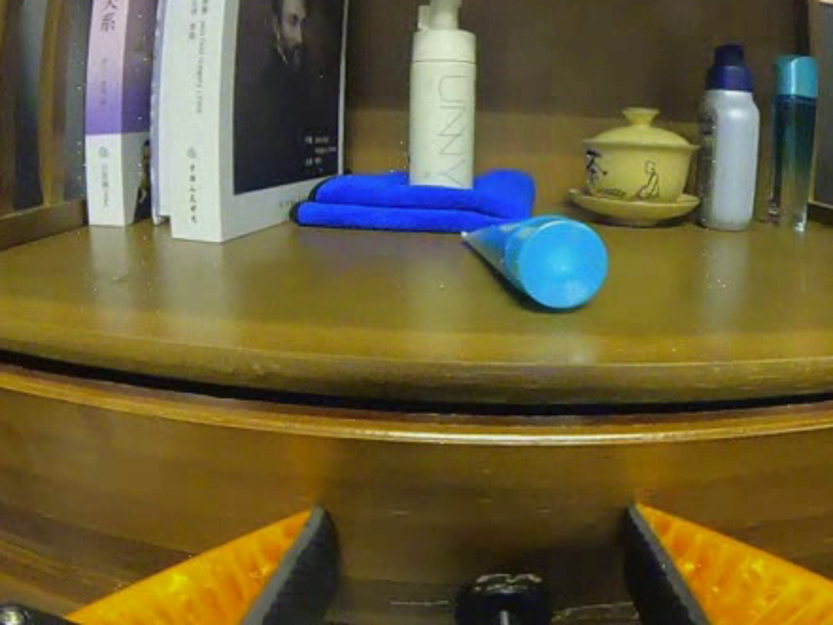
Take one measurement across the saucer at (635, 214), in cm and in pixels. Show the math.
Actual size ≈ 6.9 cm
Edge pixels: (580, 206), (687, 211)
Size in the image = √((687 − 580)² + (211 − 206)²) = 107 px
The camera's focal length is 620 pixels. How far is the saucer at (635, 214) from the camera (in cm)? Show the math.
Distance = focal length × actual size ÷ size in the image = 620 × 6.9 ÷ 107 = 40.0 cm
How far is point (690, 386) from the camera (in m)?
0.16
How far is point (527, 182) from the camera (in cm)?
44.9
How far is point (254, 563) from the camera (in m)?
0.12
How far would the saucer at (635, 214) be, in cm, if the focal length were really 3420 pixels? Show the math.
Distance = focal length × actual size ÷ size in the image = 3420 × 6.9 ÷ 107 = 220.5 cm
